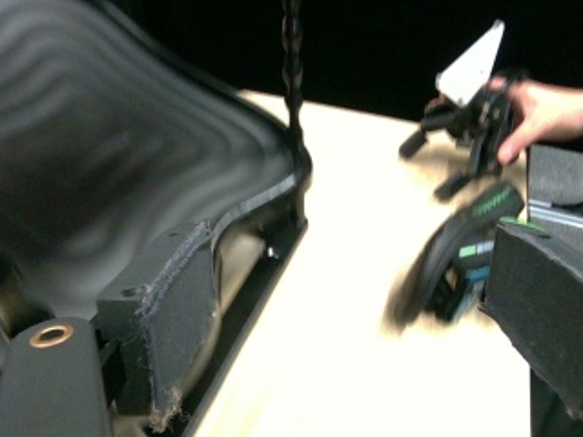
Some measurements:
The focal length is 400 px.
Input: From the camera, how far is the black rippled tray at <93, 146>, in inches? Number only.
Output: 11.5
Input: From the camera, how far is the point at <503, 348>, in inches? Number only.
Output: 12.7
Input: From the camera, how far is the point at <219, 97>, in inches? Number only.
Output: 14.5
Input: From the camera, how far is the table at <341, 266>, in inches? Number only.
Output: 15.5
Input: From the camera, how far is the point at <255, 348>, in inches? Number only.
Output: 13.1
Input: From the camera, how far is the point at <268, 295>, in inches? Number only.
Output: 14.4
